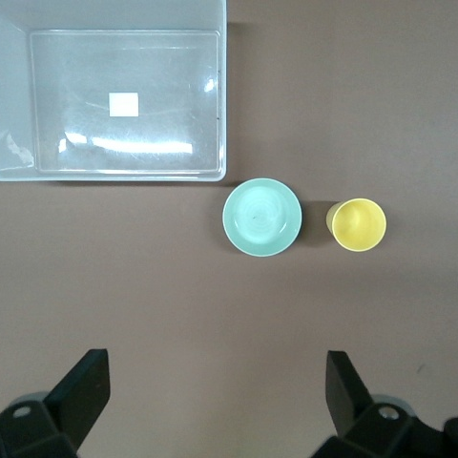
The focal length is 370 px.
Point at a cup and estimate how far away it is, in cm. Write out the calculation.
Pixel: (358, 224)
Opposite edges: (356, 198), (356, 251)
Apparent size = 251 - 198 = 53 px
Real size: about 8.0 cm
Depth = focal length * real size / apparent size = 370 * 8.0 / 53 = 55.8 cm
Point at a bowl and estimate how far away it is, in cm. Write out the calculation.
Pixel: (260, 217)
Opposite edges: (226, 199), (298, 235)
Apparent size = sqrt((298 - 226)^2 + (235 - 199)^2) = 80 px
Real size: about 12.3 cm
Depth = focal length * real size / apparent size = 370 * 12.3 / 80 = 56.9 cm
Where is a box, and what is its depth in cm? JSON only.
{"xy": [9, 168], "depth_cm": 52.1}
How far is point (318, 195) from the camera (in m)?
0.599
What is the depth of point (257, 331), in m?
0.630
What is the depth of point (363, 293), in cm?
62.2
